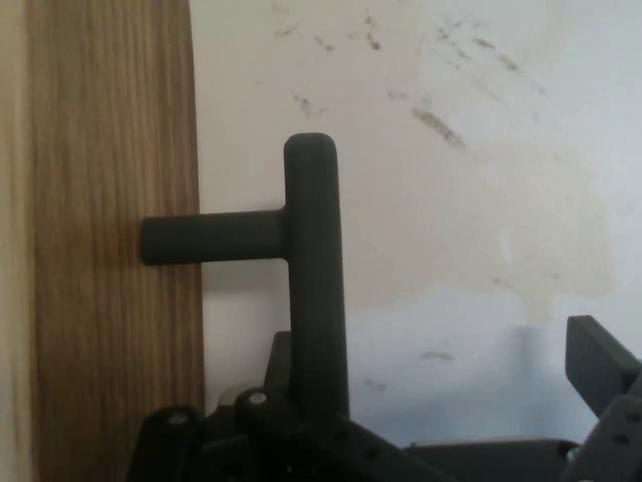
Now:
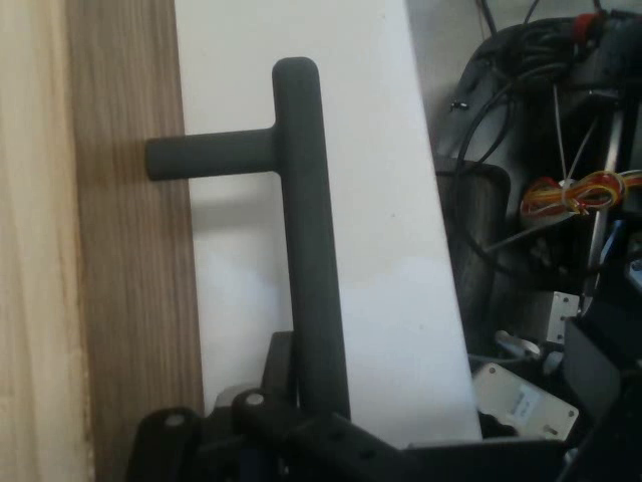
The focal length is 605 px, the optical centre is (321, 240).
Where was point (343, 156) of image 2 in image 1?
out of view
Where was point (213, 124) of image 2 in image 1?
out of view
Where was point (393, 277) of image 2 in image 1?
out of view
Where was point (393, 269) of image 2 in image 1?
out of view
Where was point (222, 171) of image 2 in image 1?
moved
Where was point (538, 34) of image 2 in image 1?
out of view
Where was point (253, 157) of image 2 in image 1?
moved
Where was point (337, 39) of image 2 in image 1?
out of view
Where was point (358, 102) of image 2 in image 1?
out of view
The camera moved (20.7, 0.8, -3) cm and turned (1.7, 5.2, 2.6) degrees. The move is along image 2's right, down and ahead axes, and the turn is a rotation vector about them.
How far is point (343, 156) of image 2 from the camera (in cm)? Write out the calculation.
Same point in image 1: out of view, so can't triangulate
Depth: about 25.8 cm
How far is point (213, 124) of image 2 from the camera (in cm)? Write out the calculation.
Same point in image 1: out of view, so can't triangulate
Depth: about 26.2 cm
